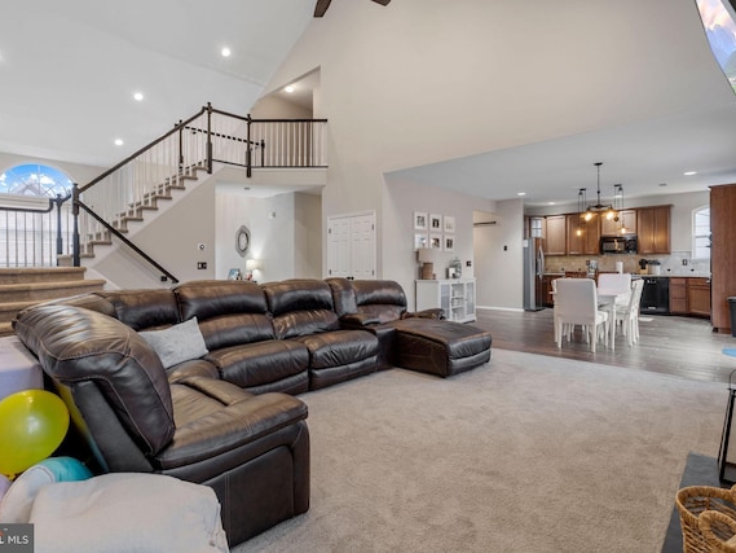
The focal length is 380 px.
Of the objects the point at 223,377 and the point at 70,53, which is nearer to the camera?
the point at 223,377

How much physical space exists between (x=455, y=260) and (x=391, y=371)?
412 cm

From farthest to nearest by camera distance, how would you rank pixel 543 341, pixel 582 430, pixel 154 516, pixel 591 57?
pixel 543 341
pixel 591 57
pixel 582 430
pixel 154 516

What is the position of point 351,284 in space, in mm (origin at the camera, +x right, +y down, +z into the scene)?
(-218, 98, 4789)

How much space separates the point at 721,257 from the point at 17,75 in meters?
11.9

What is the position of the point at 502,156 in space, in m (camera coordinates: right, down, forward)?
(1.90, -1.70, 5.45)

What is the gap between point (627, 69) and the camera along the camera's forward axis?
4.19 m

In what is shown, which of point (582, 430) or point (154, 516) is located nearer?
point (154, 516)

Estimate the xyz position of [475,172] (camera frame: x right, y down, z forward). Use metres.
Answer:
(1.80, -1.74, 6.48)

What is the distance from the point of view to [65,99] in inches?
270

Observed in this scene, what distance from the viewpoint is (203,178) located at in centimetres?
653

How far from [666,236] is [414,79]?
686 centimetres

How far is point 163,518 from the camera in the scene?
3.25ft

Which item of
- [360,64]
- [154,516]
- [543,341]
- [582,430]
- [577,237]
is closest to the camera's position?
[154,516]

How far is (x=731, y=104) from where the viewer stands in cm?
377

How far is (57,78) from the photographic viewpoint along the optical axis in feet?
21.0

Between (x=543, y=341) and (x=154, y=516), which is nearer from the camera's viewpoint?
(x=154, y=516)

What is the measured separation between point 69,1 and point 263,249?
5.48m

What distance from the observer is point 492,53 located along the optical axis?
5.16 m

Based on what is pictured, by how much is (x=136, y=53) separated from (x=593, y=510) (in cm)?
863

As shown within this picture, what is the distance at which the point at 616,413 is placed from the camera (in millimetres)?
3005

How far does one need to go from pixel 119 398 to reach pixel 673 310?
10344mm

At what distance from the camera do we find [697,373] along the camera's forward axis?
161 inches
